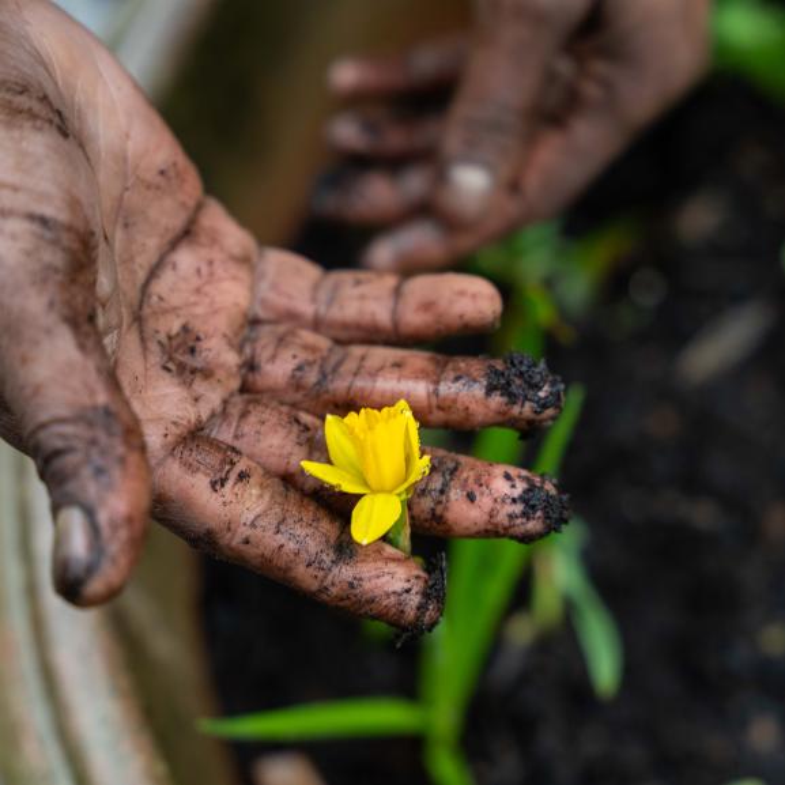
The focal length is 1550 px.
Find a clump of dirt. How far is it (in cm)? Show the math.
Position in the image: (524, 382)
Endpoints: (489, 370), (562, 396)
Span in pixels = √((562 − 489)² + (396 − 370)²) = 77 px
Physical span ≈ 1.9 cm
Depth = focal length × physical span / span in pixels = 1550 × 1.9 / 77 = 38.2 cm
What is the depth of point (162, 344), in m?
0.378
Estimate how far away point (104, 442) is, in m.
0.300
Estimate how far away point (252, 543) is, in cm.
33.9
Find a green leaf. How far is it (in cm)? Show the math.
Position in the image: (480, 591)
Endpoints: (431, 729), (576, 387)
Span in pixels = √((576 − 431)² + (729 − 387)²) = 371 px
Physical span ≈ 10.2 cm
Depth = focal length × physical span / span in pixels = 1550 × 10.2 / 371 = 42.6 cm
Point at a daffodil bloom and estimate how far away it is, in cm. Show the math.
Position in the image: (374, 468)
Endpoints: (366, 408), (382, 536)
Span in pixels = √((382 − 366)² + (536 − 408)²) = 129 px
Physical span ≈ 2.8 cm
Depth = focal length × physical span / span in pixels = 1550 × 2.8 / 129 = 33.6 cm
